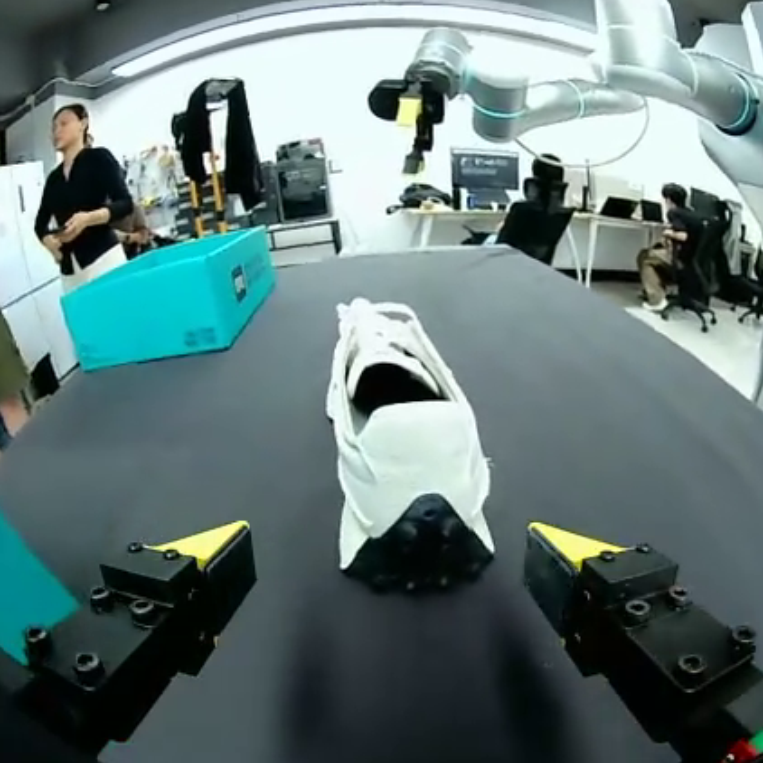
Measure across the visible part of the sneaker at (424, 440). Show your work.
Real span ≈ 6.9 cm
Edges: (336, 449), (479, 436)
Apparent span = sqrt((479 - 336)^2 + (449 - 436)^2) = 144 px
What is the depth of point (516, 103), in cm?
51.1
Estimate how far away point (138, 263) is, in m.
0.679
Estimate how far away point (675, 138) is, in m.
2.534
